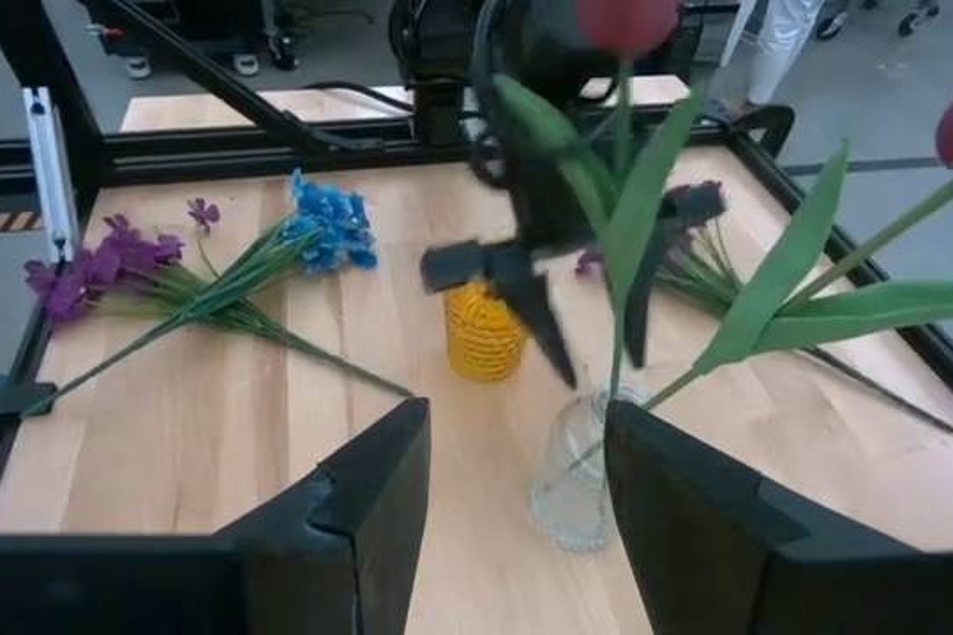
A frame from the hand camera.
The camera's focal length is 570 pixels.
the dark red tulip seen at 627,25 lateral offset from jaws - 59 mm to the right.
the yellow vase distance along gripper axis - 272 mm.
vertical error from the gripper's centerline to the dark red tulip seen at 627,25, wrist view - 90 mm up.
tool tip to the dark red tulip seen at 627,25 along axis - 183 mm.
sideways offset of the yellow vase from fingertips - 1 mm to the left.
